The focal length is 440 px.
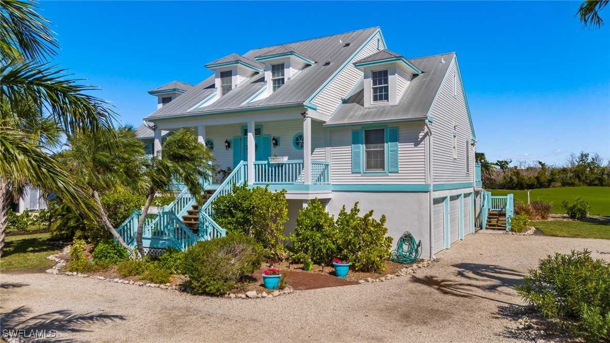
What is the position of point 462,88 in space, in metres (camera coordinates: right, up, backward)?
(7.72, 4.05, -21.31)

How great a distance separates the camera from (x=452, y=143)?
19062 mm

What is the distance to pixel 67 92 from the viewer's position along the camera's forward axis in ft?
18.7

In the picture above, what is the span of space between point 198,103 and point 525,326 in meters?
15.8

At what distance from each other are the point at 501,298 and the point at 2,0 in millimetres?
10994

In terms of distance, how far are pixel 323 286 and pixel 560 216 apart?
26.1 meters

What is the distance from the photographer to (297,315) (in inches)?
345

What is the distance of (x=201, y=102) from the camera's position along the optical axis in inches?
765

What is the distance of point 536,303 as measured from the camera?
746cm

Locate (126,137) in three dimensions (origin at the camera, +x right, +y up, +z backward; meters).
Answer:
(-5.30, 1.02, -12.91)

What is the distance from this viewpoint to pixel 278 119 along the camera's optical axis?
16.4 metres

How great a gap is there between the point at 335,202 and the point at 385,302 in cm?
726

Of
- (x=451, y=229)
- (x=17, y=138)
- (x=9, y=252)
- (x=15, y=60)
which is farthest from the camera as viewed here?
(x=451, y=229)

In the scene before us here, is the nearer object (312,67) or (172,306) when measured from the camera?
(172,306)

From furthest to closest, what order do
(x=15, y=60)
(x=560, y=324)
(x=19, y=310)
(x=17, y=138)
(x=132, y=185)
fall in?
(x=132, y=185)
(x=19, y=310)
(x=560, y=324)
(x=15, y=60)
(x=17, y=138)

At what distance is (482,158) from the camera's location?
122ft

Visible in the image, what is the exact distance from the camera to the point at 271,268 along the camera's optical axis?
11.3m

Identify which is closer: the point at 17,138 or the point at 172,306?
the point at 17,138

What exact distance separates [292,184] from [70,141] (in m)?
7.12

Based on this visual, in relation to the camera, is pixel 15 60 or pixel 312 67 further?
pixel 312 67

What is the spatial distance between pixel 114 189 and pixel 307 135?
7124 mm

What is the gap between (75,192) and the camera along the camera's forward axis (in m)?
4.53

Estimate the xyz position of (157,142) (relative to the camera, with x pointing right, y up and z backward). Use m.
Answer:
(-6.52, 1.29, -19.27)
